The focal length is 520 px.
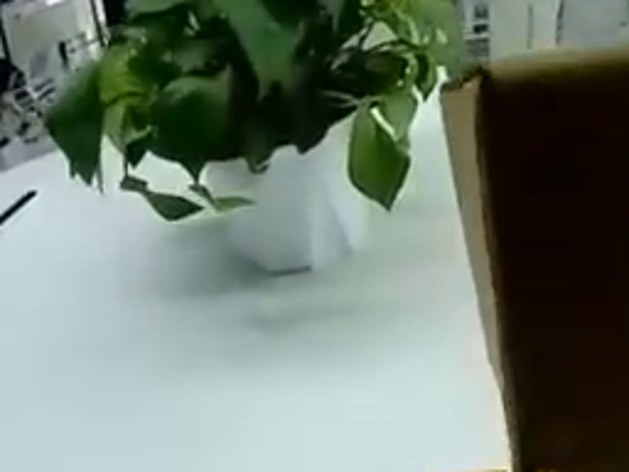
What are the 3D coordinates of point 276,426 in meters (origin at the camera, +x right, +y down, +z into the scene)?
(-0.033, 0.128, 0.344)

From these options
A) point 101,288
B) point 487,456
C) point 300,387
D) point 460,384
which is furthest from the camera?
point 101,288

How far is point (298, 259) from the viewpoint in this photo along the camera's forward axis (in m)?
0.48

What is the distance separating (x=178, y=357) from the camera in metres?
0.43

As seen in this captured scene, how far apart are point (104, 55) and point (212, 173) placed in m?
0.12

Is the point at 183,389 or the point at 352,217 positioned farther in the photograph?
the point at 352,217

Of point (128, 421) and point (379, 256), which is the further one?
point (379, 256)

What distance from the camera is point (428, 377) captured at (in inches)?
13.33

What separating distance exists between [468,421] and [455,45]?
29.6 centimetres

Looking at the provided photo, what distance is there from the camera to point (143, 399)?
403 mm

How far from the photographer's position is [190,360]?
0.43 m

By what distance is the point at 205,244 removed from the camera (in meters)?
0.58

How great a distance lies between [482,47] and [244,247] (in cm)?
259.7

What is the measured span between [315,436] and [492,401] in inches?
4.67

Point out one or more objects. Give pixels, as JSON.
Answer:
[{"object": "potted green plant", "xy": [278, 74]}, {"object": "white table", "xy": [82, 431]}]

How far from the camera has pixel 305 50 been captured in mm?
336

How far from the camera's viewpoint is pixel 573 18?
2399 mm

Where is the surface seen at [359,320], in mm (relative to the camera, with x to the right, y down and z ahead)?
(35, 66, 406)
